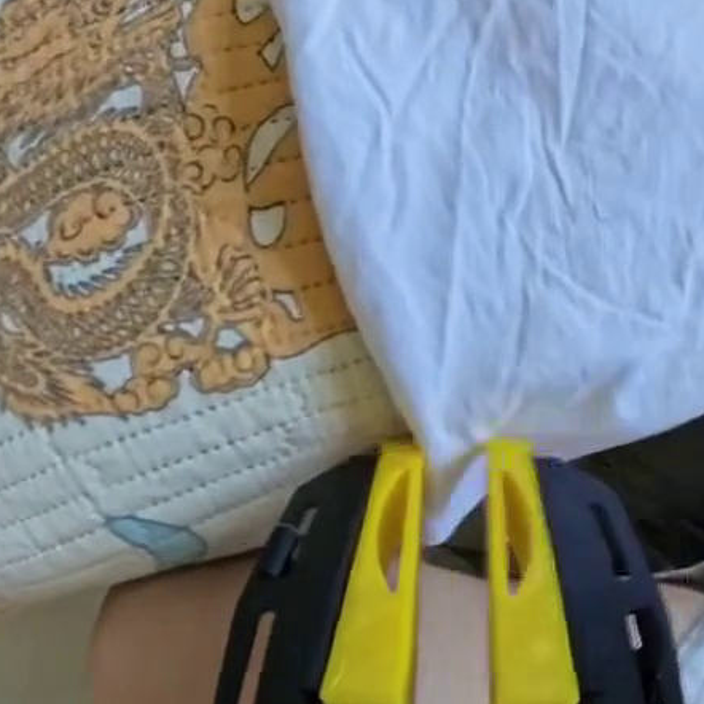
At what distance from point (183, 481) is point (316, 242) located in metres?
0.085

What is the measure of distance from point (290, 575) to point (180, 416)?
7.2 centimetres

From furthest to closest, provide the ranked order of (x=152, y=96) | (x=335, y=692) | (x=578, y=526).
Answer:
(x=152, y=96)
(x=578, y=526)
(x=335, y=692)

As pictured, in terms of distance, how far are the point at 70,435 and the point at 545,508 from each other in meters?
0.136

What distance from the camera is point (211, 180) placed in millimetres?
128

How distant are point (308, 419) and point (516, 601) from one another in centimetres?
9.1

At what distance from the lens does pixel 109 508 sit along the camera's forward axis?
13.5 centimetres

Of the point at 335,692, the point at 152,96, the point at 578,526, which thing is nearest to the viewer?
the point at 335,692

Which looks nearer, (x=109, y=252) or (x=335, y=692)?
(x=335, y=692)

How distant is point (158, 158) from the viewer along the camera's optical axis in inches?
4.92

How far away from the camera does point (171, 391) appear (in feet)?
0.432

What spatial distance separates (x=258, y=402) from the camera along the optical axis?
0.139 meters

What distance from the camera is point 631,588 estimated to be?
0.061 meters

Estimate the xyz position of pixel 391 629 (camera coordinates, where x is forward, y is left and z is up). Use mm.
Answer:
(65, -5, -46)

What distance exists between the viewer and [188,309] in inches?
5.13

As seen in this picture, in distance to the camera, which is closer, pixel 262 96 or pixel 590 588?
pixel 590 588

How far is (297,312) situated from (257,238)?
0.082 ft

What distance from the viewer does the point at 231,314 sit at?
13.2cm

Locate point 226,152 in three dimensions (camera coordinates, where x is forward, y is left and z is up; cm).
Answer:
(12.8, 3.9, 5.9)

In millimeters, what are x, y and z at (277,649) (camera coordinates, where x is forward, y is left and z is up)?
(65, 15, -48)

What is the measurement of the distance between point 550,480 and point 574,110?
120 mm

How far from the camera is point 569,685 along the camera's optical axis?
0.159ft

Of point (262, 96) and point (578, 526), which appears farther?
point (262, 96)
